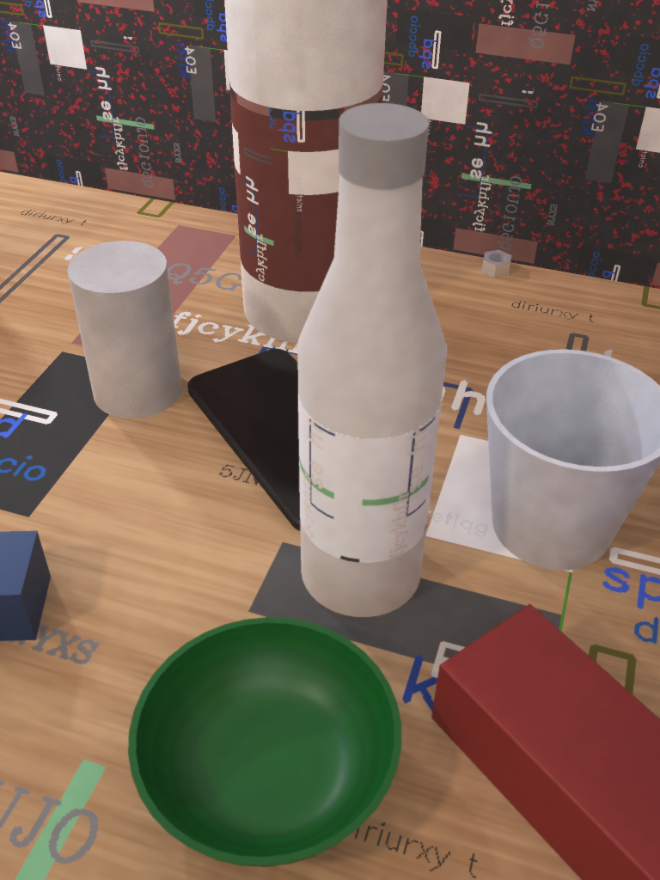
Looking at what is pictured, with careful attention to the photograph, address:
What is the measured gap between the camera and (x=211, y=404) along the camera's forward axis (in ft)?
1.793

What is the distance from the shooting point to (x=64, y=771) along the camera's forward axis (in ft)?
1.262

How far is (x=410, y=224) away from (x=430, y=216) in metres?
0.563

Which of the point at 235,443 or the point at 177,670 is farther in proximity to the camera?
the point at 235,443

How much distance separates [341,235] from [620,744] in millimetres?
216

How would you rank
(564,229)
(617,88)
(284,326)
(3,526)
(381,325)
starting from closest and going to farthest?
1. (381,325)
2. (3,526)
3. (284,326)
4. (617,88)
5. (564,229)

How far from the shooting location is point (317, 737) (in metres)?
0.393

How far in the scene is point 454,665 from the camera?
376 millimetres

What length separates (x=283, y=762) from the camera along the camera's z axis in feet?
1.260

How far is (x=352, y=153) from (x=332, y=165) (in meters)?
0.226

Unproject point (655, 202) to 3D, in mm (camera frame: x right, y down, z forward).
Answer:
(277, -202, 792)

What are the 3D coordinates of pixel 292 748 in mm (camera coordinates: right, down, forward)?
(-16, 129, 389)

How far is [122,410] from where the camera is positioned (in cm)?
54.5

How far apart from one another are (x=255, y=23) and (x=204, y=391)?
0.204 meters

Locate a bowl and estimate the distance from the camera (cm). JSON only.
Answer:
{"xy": [265, 742], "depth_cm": 39.1}

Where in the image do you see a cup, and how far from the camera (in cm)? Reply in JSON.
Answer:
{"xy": [574, 429], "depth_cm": 48.7}

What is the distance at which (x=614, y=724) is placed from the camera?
357mm

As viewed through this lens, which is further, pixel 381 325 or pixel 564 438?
pixel 564 438

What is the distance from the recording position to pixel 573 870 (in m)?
0.355
